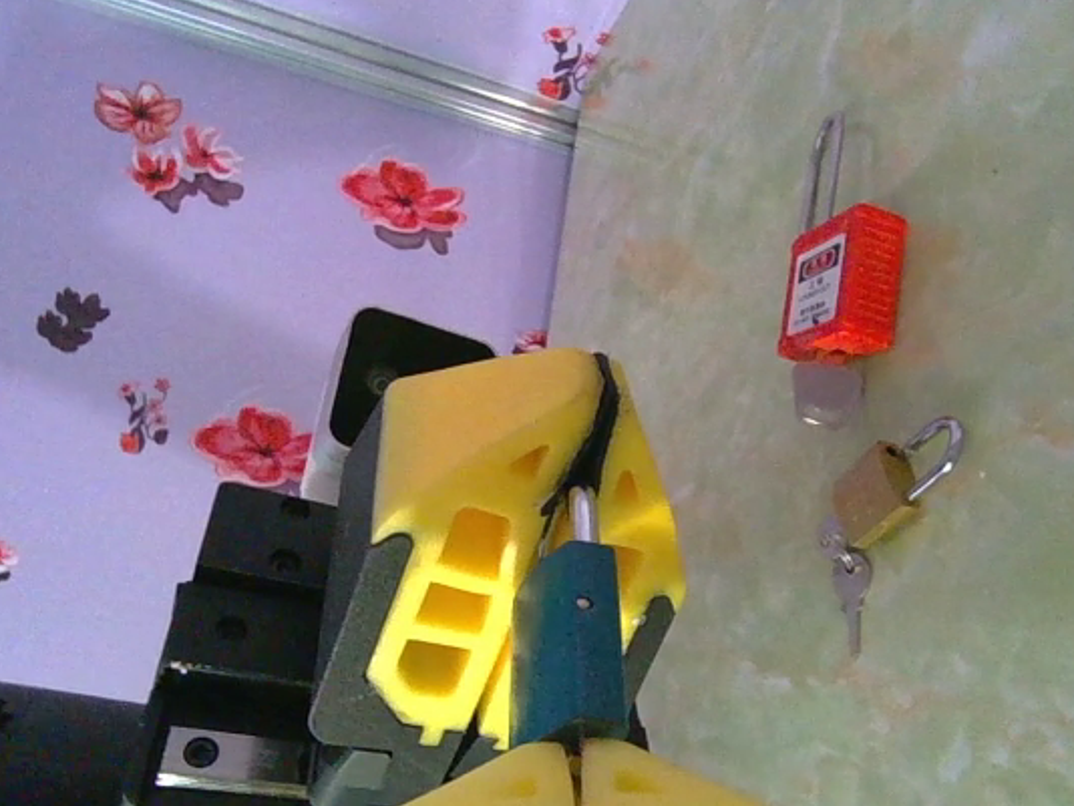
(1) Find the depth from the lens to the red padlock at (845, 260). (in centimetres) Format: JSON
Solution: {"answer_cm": 25.5}
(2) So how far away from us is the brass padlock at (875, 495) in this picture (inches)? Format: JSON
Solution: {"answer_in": 9.3}
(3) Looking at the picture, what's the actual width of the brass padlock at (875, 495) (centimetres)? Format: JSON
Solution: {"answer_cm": 2.0}
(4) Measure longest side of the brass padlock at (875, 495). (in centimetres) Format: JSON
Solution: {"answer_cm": 4.7}
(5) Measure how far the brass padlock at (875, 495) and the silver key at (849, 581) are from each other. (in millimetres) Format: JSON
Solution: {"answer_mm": 35}
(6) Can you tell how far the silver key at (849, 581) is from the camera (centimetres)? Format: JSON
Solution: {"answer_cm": 25.5}
